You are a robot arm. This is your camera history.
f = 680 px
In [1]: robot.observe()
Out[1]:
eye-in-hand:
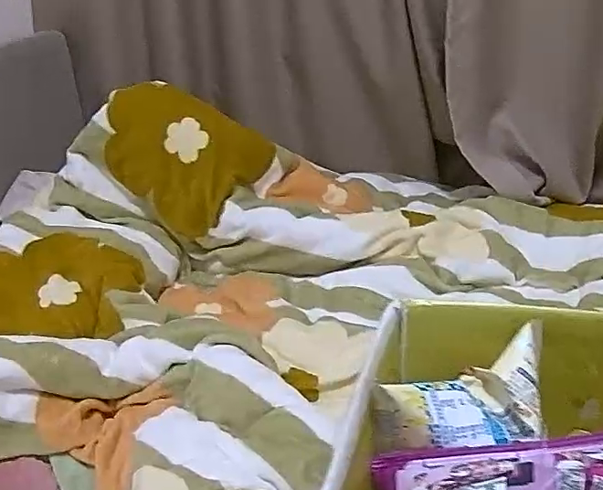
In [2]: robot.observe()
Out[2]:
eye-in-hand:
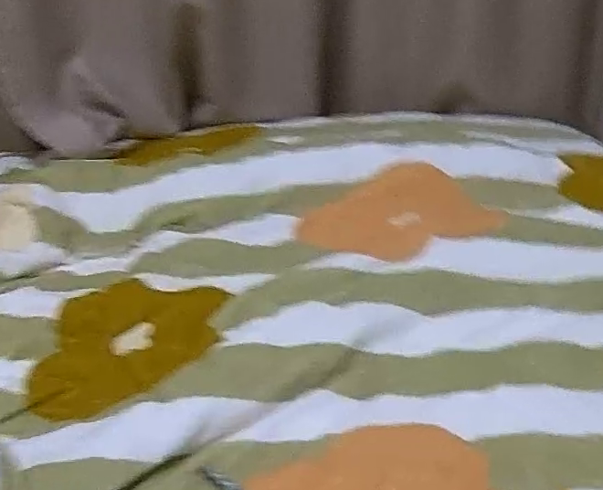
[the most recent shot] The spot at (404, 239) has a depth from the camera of 34.6in.
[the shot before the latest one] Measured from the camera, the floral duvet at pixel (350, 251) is 42.1in away.
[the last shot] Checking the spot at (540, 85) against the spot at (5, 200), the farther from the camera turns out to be the spot at (540, 85).
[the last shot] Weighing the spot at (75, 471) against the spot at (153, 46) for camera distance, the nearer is the spot at (75, 471).
